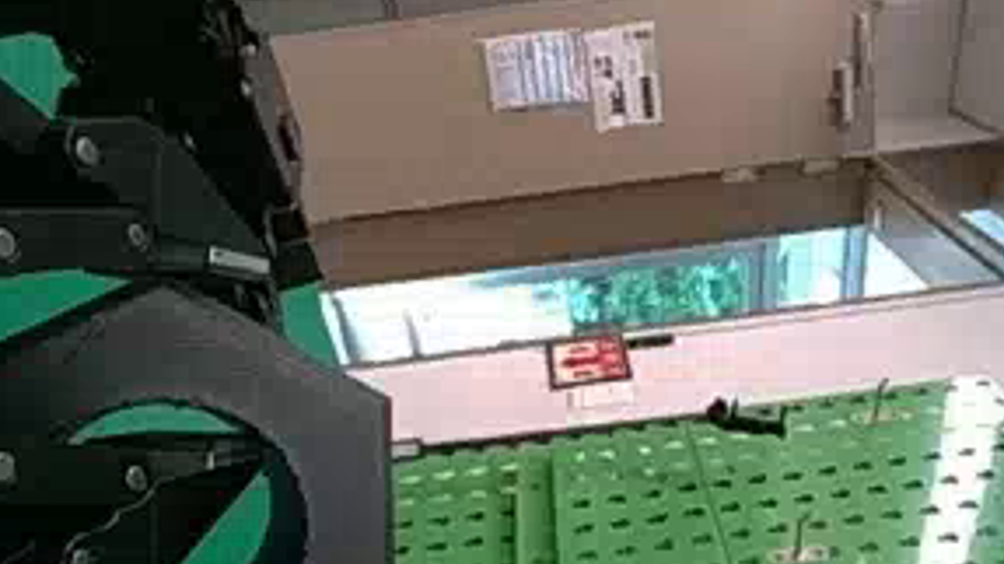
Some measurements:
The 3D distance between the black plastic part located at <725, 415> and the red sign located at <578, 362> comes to 0.639 m.
